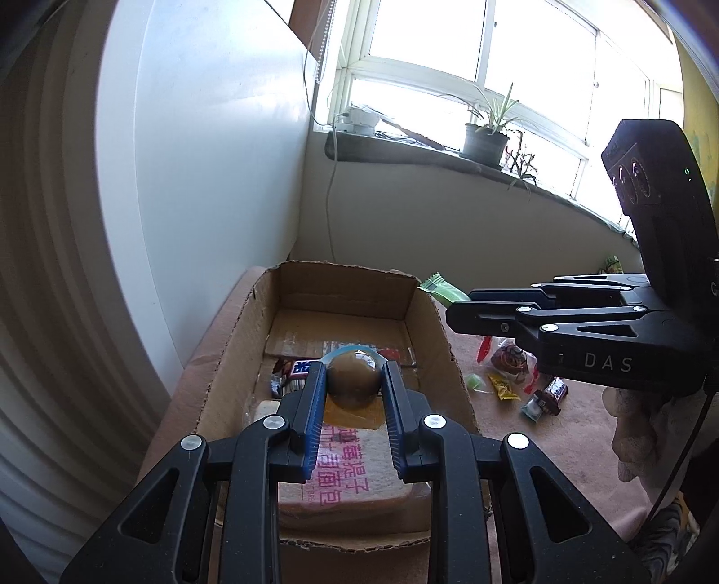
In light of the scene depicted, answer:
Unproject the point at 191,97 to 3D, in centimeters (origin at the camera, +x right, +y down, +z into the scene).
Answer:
(-13.3, -16.5, 15.2)

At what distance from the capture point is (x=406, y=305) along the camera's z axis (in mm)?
322

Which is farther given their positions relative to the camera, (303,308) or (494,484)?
(303,308)

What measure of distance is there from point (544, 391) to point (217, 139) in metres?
0.434

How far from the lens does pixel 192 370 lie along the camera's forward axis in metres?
0.227

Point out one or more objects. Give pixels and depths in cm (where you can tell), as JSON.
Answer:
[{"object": "open brown cardboard box", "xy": [432, 324], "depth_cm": 25.6}, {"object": "green wrapper", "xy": [443, 290], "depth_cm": 16.5}, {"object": "pink cloth", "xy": [575, 457]}, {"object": "blue-and-white label", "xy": [297, 371], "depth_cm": 22.7}]

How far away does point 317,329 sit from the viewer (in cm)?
29.9

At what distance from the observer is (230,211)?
0.307 m

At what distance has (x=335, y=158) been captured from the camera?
664 mm

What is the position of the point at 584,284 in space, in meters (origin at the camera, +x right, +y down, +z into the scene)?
(0.148, -0.010, 0.132)

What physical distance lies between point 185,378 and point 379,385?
19.8 centimetres

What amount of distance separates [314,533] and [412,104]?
5.225 ft

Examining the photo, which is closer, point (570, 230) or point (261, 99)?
point (261, 99)

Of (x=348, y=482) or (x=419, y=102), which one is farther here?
(x=419, y=102)

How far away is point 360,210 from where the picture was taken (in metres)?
0.742

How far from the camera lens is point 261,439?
70mm

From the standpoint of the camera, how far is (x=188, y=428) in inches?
7.01

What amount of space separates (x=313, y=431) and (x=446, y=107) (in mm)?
1595
